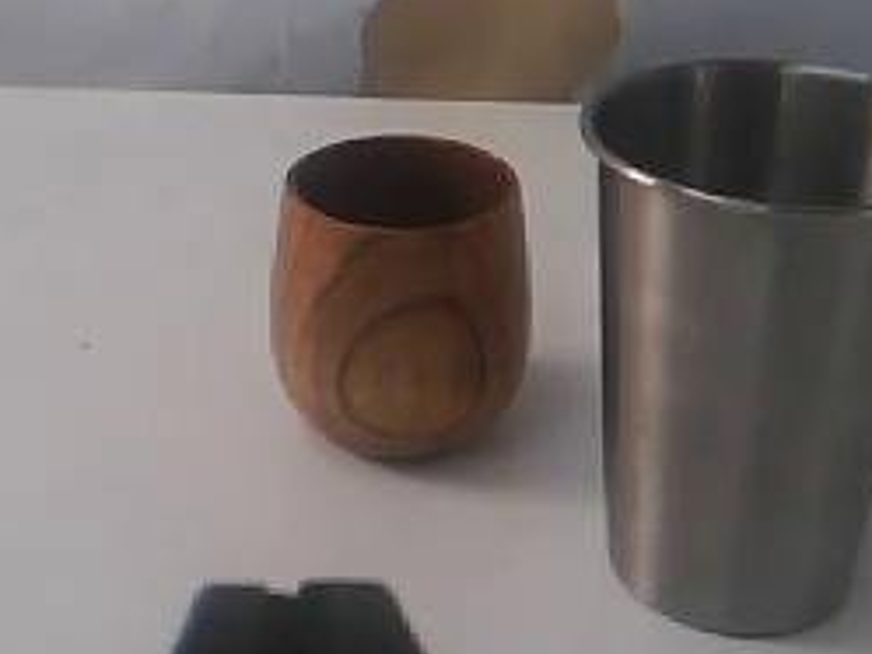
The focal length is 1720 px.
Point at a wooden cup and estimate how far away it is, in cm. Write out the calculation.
Pixel: (404, 299)
Opposite edges: (400, 138), (400, 463)
Apparent size = 463 - 138 = 325 px
True size ≈ 9.5 cm
Distance = focal length × true size / apparent size = 1720 × 9.5 / 325 = 50.3 cm
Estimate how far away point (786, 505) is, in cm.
40.3
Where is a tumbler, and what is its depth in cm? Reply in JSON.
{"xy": [782, 333], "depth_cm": 37.6}
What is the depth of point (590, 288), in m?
0.596
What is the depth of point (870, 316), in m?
0.377
